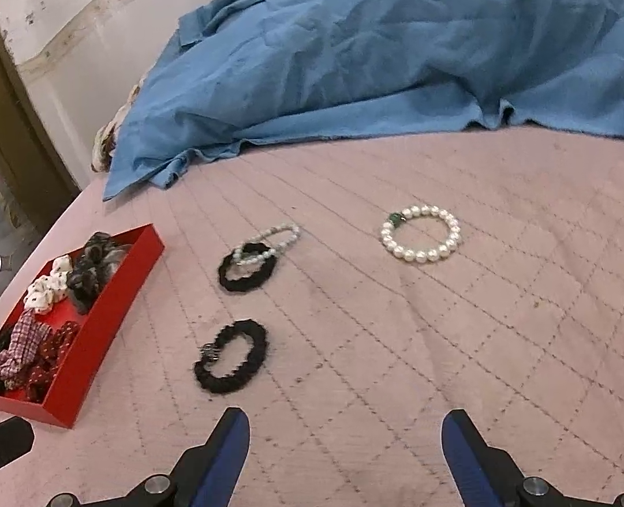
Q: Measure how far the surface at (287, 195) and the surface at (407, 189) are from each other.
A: About 13.6 centimetres.
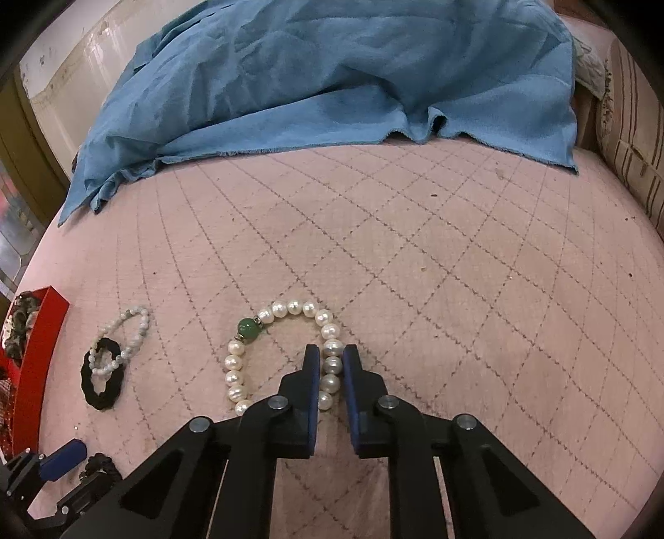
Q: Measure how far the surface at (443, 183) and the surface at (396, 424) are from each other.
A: About 19.3 centimetres.
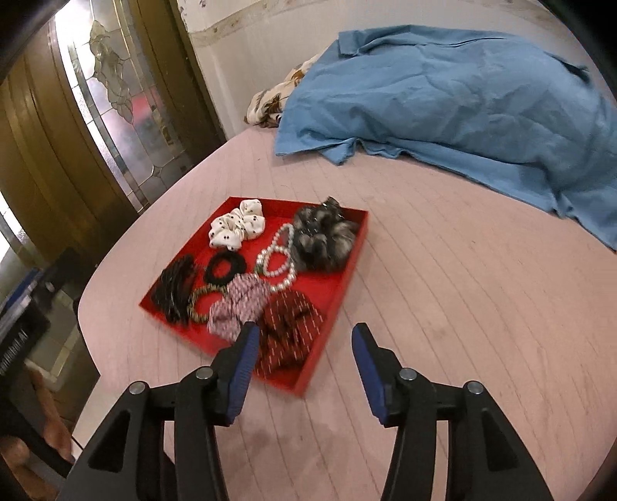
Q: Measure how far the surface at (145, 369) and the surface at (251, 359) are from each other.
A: About 24.3 centimetres.
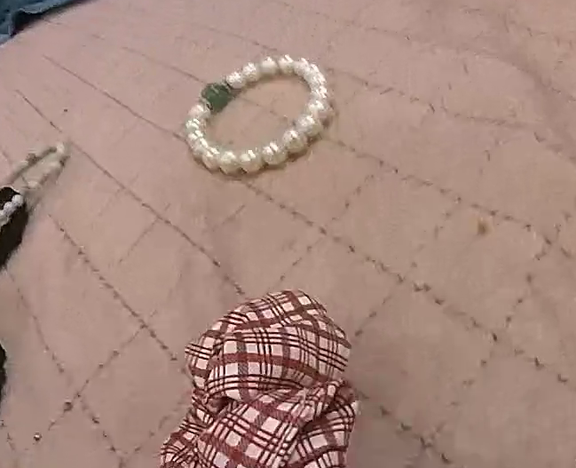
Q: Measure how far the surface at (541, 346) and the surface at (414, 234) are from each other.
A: About 5.4 centimetres.
